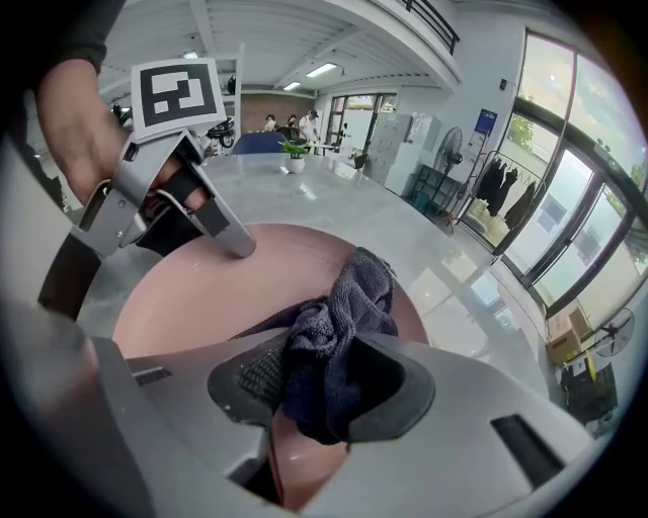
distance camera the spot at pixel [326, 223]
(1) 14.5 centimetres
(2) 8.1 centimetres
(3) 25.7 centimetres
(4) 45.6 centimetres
(3)
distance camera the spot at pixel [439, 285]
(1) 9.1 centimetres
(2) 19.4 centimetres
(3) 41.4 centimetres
(2)
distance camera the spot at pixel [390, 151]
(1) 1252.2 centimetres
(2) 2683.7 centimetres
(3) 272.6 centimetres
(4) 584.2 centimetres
(3)
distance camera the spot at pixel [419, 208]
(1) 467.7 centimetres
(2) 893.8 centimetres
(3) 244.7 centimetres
(3)
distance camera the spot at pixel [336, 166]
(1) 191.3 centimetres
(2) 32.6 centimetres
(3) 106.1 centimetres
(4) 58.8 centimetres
(4)
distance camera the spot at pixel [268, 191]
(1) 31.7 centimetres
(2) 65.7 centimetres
(1)
